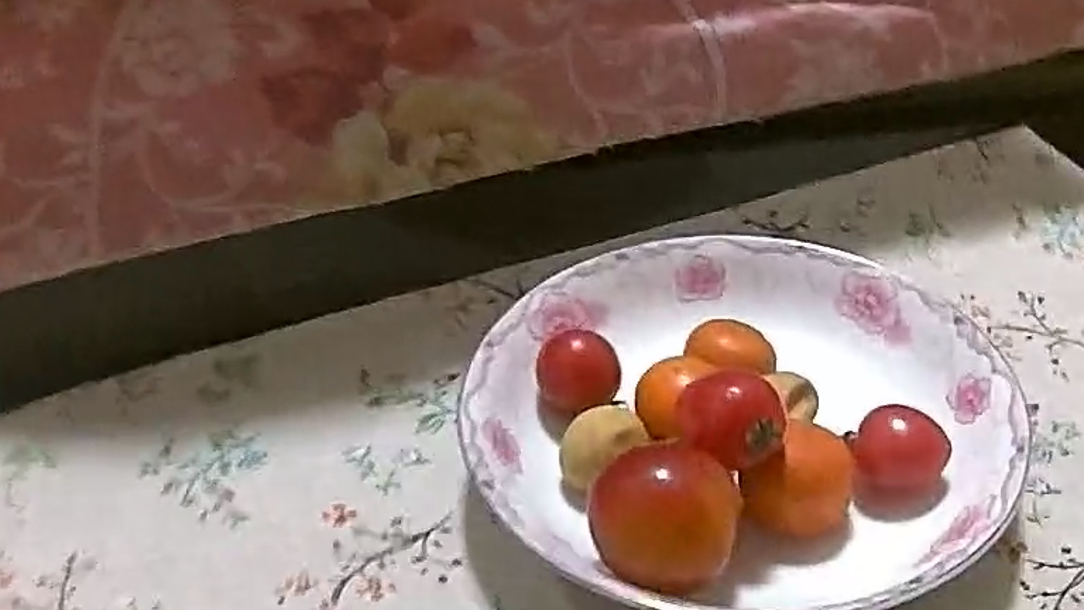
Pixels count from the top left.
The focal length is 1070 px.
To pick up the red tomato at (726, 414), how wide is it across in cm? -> about 2.9 cm
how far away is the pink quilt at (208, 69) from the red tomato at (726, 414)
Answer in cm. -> about 22.0 cm
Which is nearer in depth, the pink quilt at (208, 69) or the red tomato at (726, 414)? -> the red tomato
